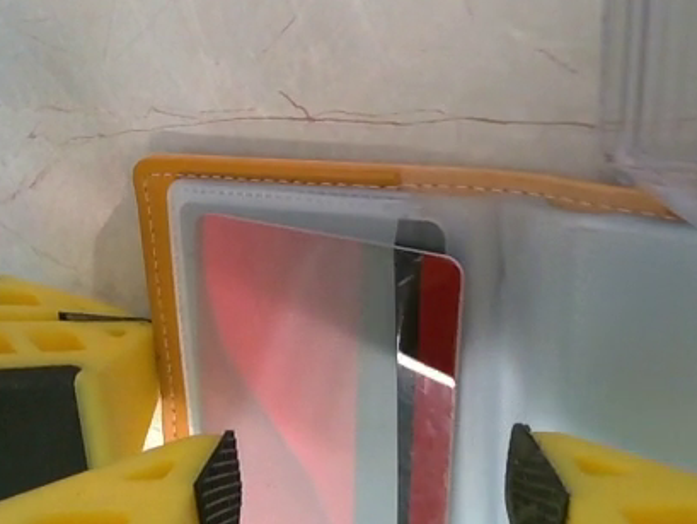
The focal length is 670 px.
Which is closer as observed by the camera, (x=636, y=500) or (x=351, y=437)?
(x=636, y=500)

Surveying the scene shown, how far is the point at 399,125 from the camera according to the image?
0.113m

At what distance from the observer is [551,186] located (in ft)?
0.339

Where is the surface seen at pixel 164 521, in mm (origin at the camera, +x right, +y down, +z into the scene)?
(-18, 26, 69)

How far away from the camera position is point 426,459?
12.1 centimetres

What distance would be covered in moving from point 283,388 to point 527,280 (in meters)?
0.052

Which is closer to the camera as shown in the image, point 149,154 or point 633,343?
point 633,343

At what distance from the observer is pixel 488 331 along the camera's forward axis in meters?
0.113

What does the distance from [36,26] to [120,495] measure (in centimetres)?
11.4

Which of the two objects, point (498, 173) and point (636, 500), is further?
point (498, 173)

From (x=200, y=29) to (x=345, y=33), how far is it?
0.031 meters

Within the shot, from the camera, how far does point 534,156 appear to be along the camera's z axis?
0.340 ft

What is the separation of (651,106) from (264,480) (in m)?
0.102

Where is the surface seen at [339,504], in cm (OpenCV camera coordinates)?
(-0.2, 4.7, 13.3)

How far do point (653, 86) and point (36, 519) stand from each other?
0.094 meters

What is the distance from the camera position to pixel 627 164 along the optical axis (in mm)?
97

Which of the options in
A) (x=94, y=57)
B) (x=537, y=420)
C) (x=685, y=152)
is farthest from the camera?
(x=94, y=57)

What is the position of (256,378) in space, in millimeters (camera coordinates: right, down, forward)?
(-18, 23, 135)

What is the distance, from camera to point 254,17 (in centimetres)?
11.9

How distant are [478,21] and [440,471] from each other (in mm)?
77

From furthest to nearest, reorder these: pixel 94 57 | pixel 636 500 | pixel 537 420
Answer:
1. pixel 94 57
2. pixel 537 420
3. pixel 636 500

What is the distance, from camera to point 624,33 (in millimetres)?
92

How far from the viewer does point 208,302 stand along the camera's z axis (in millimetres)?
136
